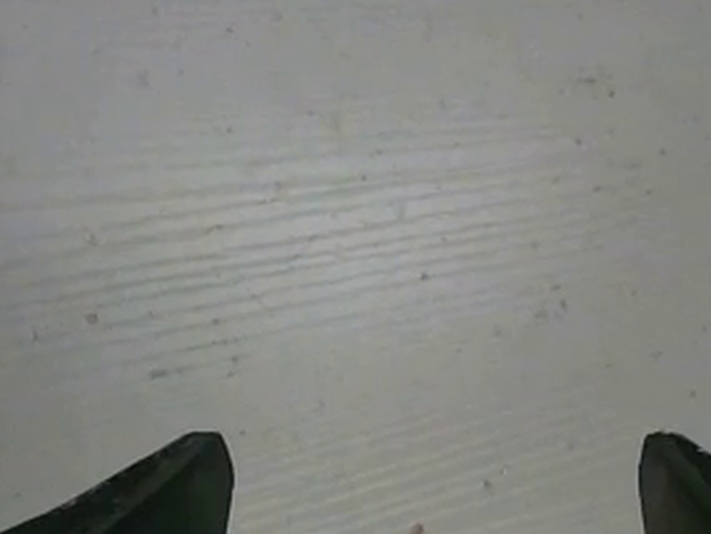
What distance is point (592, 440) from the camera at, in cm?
Somewhere near 27.7 cm.
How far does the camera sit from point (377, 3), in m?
It's roughly 0.282 m from the lens.
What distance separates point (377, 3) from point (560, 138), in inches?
Roughly 2.6 in in a straight line.
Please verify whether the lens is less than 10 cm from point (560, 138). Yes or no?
No
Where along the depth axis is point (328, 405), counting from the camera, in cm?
About 25.5 cm.
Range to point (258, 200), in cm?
About 26.0 cm.
